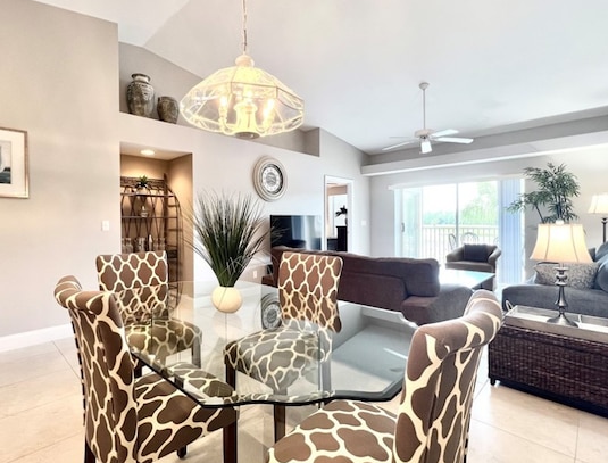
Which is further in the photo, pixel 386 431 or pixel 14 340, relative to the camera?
pixel 14 340

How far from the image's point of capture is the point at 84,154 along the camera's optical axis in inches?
144

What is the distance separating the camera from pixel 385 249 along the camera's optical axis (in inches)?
304

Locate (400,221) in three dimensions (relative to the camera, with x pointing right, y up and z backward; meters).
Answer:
(2.29, 0.23, -7.68)

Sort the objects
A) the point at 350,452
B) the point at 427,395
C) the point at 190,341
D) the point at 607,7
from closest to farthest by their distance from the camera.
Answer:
the point at 427,395, the point at 350,452, the point at 190,341, the point at 607,7

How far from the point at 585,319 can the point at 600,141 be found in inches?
158

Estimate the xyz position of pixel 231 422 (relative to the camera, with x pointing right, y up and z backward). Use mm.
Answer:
(-305, -805, -1351)

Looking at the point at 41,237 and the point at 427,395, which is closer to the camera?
the point at 427,395

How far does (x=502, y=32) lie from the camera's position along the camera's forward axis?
347 centimetres

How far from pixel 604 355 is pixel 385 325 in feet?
4.27

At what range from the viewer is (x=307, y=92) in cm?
523

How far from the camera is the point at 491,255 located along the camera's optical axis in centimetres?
554

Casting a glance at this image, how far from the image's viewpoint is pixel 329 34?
13.0 feet

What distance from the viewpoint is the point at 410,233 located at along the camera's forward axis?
7699 millimetres

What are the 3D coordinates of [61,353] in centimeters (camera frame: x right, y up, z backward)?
(-226, -114, -305)

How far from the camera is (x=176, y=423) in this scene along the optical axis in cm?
121

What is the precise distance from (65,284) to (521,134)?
669 centimetres

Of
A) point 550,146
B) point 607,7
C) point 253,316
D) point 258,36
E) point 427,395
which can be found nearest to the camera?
point 427,395

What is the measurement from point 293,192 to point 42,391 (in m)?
4.44

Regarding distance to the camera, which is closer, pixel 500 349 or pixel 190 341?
pixel 190 341

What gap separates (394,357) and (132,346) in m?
1.30

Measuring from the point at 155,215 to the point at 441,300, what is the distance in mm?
4252

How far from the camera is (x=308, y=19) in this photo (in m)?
3.79
